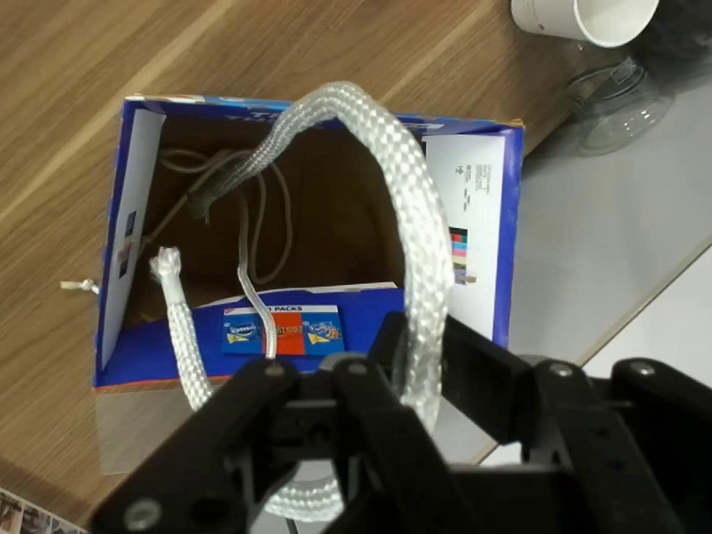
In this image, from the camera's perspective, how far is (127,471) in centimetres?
56.0

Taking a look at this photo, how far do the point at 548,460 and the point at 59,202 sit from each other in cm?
49.2

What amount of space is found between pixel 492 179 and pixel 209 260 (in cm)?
29.2

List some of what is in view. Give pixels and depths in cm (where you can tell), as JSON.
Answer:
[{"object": "thinner white rope", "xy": [244, 256]}, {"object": "box", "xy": [483, 193], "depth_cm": 36.6}]

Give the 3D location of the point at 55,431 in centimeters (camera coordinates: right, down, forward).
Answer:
(-29.9, 16.4, 52.4)

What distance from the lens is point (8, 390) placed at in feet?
1.638

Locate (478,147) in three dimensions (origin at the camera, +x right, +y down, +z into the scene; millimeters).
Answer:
(80, -79, 363)

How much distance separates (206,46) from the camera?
1.592 feet

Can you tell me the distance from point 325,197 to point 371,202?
49mm

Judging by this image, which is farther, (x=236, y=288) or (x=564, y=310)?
(x=236, y=288)

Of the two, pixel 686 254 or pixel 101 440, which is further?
pixel 101 440

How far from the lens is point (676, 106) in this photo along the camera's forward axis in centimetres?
57.3

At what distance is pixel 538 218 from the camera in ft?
1.886

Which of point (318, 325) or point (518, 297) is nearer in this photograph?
point (318, 325)

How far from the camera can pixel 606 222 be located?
1.662 feet

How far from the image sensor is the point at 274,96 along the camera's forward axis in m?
0.516

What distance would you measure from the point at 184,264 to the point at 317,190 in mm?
150

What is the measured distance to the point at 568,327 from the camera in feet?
1.461
